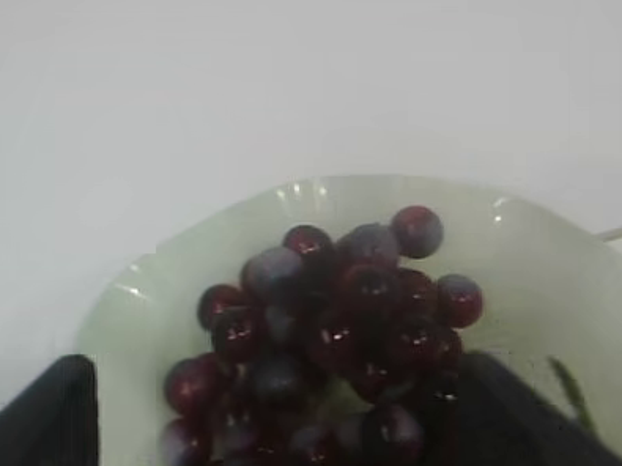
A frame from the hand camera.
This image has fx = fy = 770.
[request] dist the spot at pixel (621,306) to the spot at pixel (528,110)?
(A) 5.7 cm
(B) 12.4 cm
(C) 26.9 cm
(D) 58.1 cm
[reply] (B)
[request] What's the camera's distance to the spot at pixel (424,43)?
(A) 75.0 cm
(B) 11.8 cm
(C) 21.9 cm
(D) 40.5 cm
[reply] (D)
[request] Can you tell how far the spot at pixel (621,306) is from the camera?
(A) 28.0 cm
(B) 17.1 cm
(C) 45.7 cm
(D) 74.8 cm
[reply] (A)
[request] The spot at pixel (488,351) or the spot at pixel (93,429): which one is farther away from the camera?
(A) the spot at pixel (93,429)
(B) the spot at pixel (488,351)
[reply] (B)
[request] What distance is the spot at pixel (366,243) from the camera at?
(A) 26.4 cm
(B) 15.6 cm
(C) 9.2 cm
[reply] (A)
